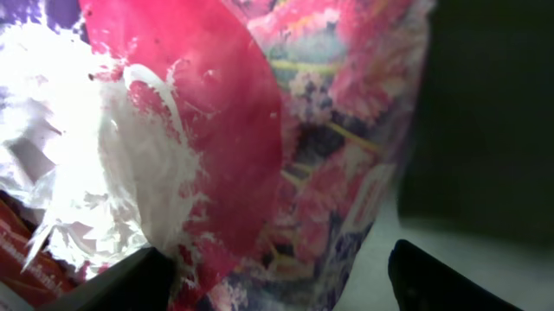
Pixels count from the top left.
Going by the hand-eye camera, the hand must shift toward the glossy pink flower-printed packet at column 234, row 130 up.
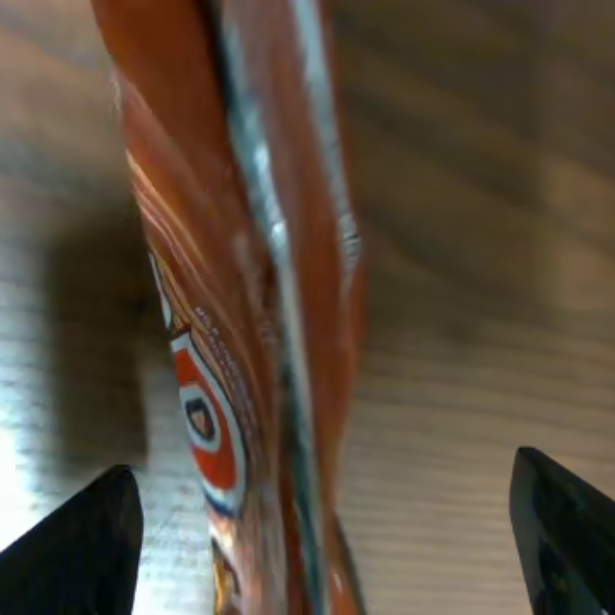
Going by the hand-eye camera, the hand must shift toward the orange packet up.
